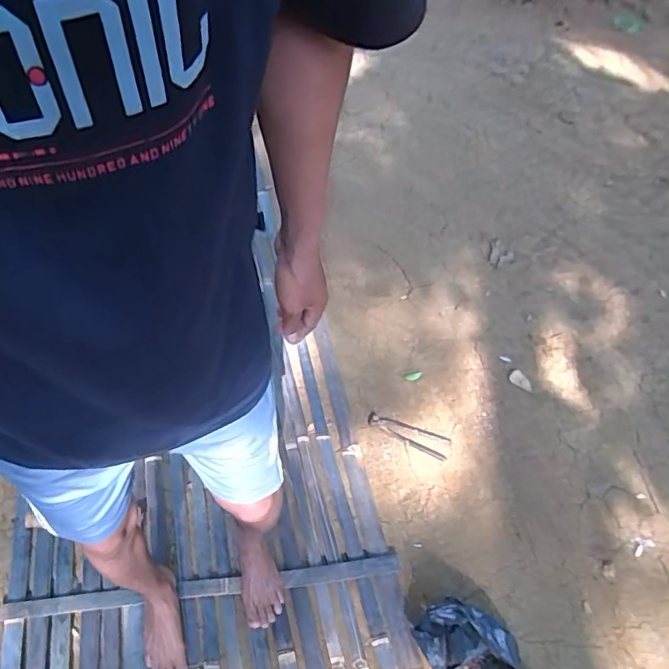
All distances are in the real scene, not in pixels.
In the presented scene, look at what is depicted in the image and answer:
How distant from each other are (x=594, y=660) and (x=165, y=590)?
2.965 ft

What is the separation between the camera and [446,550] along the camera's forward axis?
4.046 feet

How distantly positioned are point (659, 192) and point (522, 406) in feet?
4.00

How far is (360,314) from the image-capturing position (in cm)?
175.3

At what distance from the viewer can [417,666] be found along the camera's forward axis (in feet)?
3.43

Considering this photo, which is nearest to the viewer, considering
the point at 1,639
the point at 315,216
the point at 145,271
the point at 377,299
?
the point at 145,271

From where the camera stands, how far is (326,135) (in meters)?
0.48

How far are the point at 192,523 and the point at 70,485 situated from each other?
2.285ft

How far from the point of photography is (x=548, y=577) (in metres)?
1.23

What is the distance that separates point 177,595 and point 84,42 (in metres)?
1.09

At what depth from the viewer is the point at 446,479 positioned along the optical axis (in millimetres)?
1380

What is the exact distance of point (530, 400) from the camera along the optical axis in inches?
61.93

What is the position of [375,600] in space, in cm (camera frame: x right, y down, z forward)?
(8.7, 59.2, 112.9)

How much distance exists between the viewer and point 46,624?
0.95 meters

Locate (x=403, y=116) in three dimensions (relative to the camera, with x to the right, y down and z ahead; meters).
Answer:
(0.247, -0.878, 2.551)

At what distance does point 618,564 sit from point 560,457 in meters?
0.29

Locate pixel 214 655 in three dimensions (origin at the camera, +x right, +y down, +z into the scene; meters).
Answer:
(-0.248, 0.668, 0.988)

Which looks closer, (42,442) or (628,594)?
(42,442)

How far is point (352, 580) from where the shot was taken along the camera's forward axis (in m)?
1.15

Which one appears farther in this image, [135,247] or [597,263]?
[597,263]

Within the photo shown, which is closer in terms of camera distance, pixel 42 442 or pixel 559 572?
pixel 42 442

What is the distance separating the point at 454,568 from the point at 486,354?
69.0 cm

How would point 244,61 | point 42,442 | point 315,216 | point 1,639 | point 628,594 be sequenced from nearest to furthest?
point 244,61 → point 42,442 → point 315,216 → point 1,639 → point 628,594
